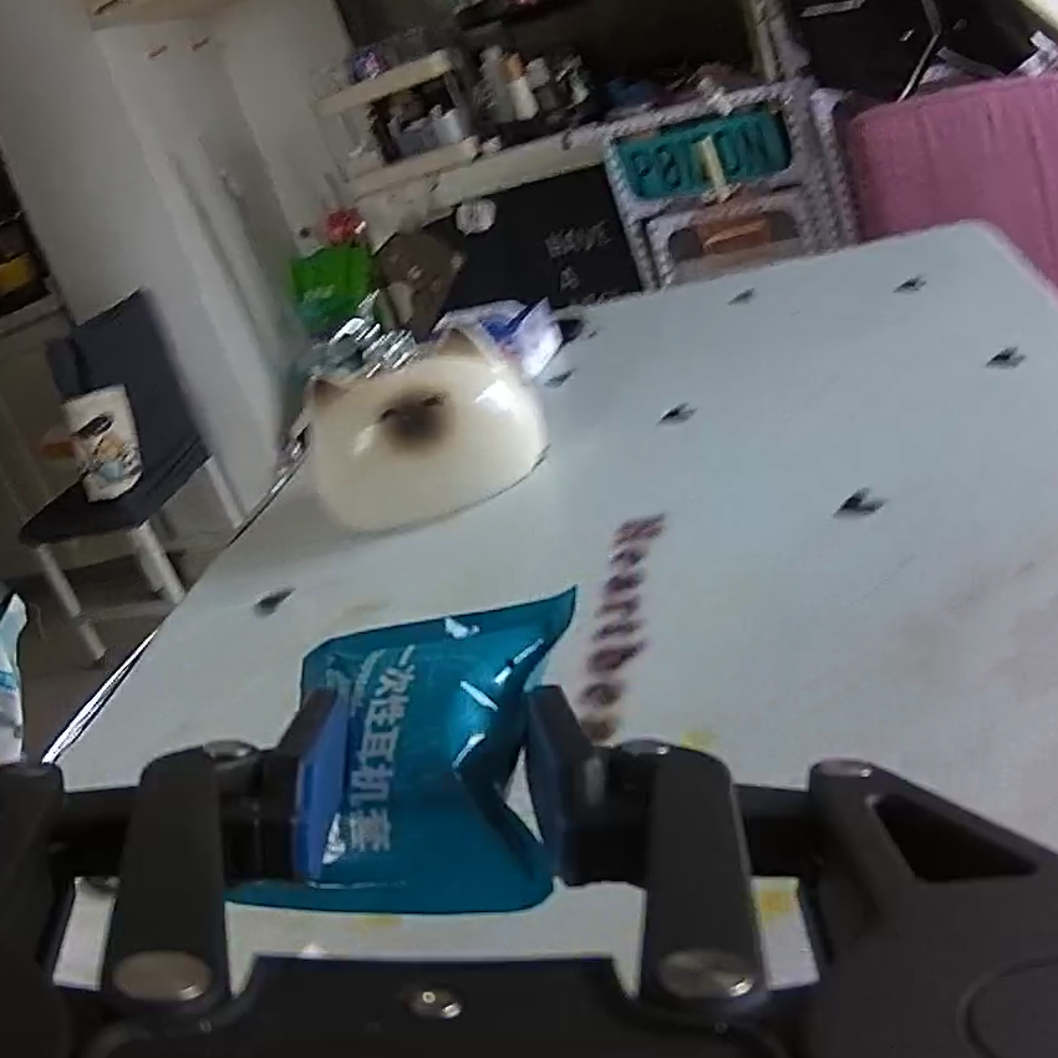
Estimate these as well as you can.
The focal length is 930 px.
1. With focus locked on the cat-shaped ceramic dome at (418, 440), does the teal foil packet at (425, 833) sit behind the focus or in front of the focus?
In front of the focus.
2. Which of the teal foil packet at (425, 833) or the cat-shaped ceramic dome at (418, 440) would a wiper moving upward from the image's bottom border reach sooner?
The teal foil packet.
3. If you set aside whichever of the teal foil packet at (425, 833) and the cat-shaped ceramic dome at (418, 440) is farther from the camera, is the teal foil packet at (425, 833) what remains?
Yes.
